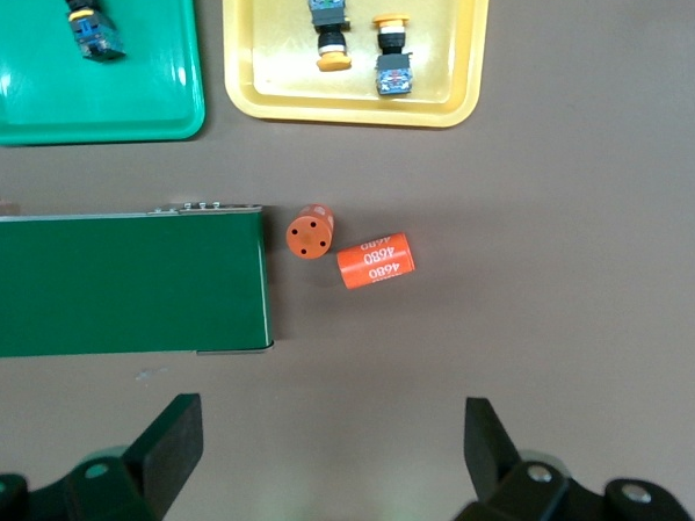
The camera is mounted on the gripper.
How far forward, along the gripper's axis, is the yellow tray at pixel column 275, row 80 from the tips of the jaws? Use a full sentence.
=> The approach depth from the fingertips to the yellow tray at pixel column 275, row 80 is about 35.2 centimeters.
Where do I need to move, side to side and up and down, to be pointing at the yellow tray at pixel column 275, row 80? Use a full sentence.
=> To center the yellow tray at pixel column 275, row 80 on the tool axis, the gripper moves 8.6 centimeters to the left and 20.0 centimeters up.
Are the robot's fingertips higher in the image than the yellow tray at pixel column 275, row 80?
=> No.
